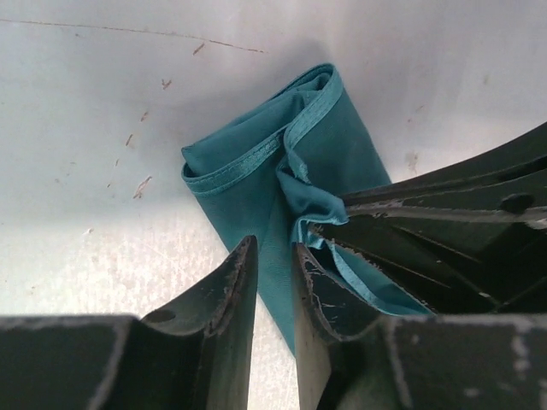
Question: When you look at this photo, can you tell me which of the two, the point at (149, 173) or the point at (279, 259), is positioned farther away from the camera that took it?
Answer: point at (279, 259)

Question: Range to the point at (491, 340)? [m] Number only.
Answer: 0.032

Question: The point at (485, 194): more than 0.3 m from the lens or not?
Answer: no

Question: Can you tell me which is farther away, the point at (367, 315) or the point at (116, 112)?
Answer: point at (116, 112)

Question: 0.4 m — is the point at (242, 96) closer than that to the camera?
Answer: yes

